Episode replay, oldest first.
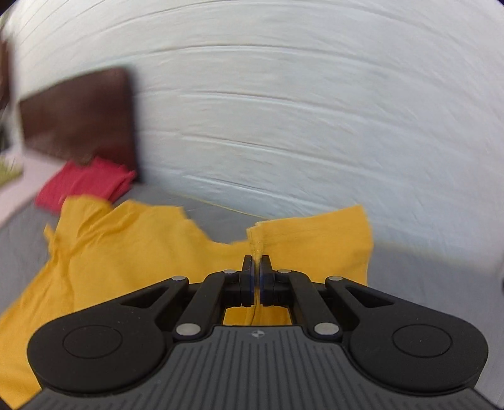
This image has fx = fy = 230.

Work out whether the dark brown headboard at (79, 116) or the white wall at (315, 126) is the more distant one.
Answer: the dark brown headboard
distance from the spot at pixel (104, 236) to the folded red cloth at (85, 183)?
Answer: 0.202 meters
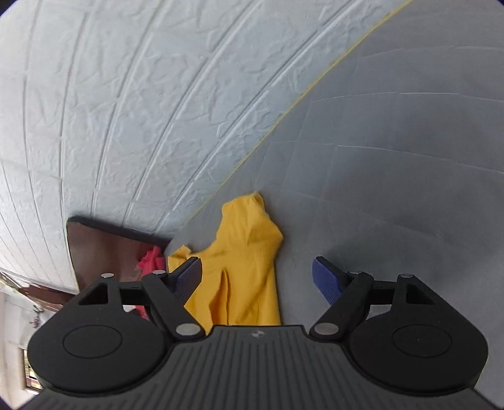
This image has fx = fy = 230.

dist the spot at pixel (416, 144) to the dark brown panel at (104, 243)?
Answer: 0.604 meters
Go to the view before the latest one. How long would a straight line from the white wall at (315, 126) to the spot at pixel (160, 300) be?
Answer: 0.270 meters
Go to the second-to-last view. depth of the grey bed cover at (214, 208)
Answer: 0.355 meters
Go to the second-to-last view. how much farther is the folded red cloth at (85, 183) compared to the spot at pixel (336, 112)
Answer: 0.092 meters
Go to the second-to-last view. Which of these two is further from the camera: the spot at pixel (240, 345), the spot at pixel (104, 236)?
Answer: the spot at pixel (104, 236)
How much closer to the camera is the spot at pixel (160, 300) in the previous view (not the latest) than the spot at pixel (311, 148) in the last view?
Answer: 0.141 meters
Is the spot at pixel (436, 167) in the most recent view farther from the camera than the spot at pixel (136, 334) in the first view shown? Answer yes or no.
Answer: yes
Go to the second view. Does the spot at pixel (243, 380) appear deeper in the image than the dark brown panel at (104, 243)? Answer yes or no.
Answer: no
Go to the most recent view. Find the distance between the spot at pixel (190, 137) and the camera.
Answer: 0.290 meters
